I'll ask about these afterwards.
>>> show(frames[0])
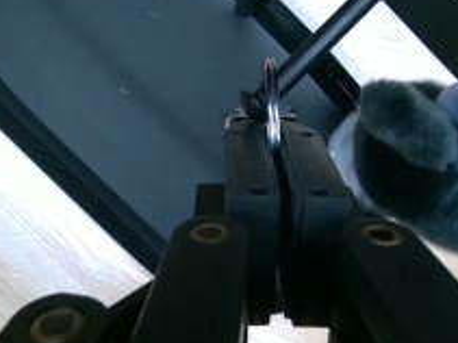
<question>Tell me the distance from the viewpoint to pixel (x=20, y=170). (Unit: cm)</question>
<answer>28.4</answer>
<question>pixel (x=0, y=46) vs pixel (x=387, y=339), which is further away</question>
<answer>pixel (x=0, y=46)</answer>
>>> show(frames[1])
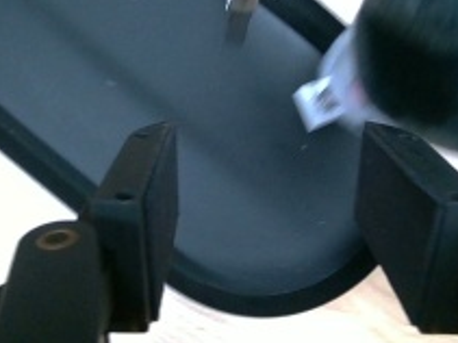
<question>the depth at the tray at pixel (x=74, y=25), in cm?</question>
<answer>25.1</answer>
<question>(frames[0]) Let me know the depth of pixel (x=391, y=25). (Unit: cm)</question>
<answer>27.5</answer>
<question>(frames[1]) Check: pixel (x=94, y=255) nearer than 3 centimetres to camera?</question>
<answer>No</answer>
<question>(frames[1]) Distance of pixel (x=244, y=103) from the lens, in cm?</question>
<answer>25.3</answer>
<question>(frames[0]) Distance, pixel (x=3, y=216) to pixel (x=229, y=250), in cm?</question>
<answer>25.7</answer>
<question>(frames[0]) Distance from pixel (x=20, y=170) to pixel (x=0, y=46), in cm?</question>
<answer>7.4</answer>
